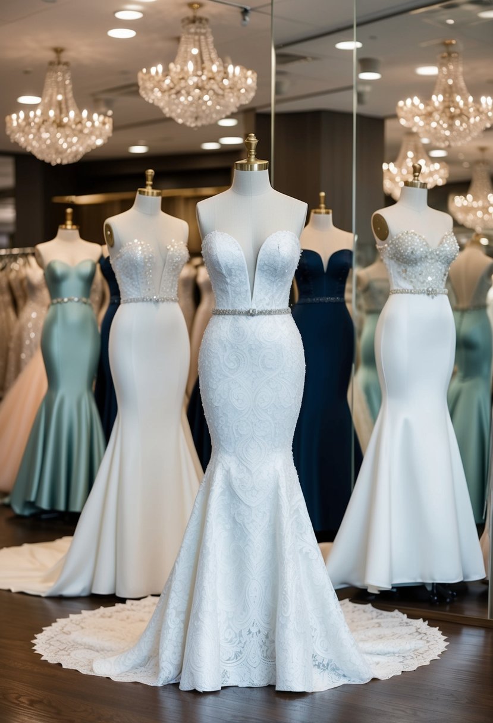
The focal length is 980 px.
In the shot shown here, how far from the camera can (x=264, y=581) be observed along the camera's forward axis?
3256 millimetres

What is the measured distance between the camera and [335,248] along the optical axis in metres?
5.23

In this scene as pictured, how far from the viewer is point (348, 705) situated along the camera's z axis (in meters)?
3.02

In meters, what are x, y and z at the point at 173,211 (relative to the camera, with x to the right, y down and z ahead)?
(-0.59, -1.22, 7.94)

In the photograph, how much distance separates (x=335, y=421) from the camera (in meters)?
5.30

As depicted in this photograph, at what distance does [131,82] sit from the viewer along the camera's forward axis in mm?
7266

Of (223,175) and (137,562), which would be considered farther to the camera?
(223,175)

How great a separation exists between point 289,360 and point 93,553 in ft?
5.39

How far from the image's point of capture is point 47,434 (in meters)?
6.31

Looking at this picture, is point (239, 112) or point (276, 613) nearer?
point (276, 613)

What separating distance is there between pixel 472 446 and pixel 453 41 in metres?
1.87

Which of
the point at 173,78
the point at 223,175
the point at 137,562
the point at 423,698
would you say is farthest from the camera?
the point at 223,175

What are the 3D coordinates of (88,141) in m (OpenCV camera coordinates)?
(-1.11, -1.55, 6.89)

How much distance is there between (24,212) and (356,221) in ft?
16.1

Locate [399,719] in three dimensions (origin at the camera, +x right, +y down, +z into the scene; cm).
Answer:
(46, 106, 290)

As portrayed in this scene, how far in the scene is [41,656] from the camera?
3.51m

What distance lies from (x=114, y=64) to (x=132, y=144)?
2.86 ft

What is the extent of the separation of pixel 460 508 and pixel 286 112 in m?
2.12

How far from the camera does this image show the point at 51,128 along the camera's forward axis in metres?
6.72

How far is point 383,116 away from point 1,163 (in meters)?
5.40

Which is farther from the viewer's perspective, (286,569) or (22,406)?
(22,406)

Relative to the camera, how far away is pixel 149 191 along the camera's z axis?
4.72 meters

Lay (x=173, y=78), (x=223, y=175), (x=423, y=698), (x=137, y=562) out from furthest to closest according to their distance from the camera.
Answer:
(x=223, y=175), (x=173, y=78), (x=137, y=562), (x=423, y=698)
